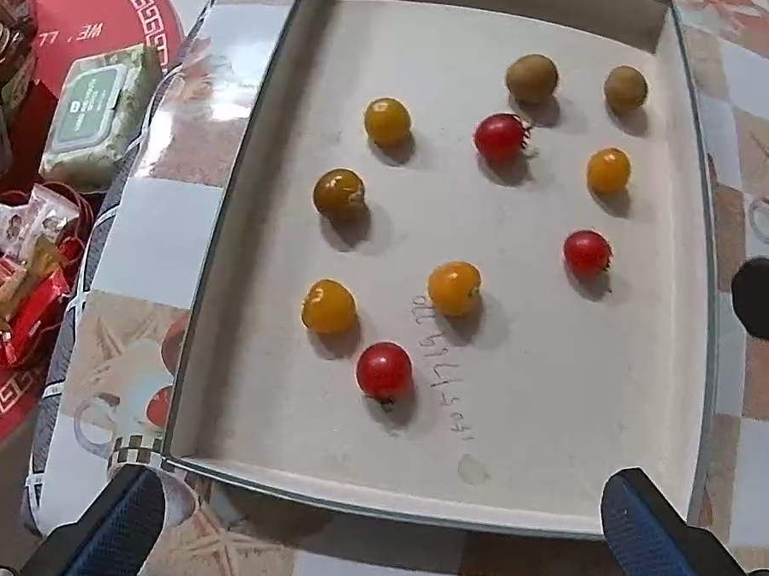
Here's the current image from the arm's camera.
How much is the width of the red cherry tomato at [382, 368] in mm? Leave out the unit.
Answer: 22
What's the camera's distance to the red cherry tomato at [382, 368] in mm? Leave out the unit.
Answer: 201
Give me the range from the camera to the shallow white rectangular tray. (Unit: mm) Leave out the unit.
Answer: 215
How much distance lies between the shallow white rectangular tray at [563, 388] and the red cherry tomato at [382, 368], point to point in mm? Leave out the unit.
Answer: 79
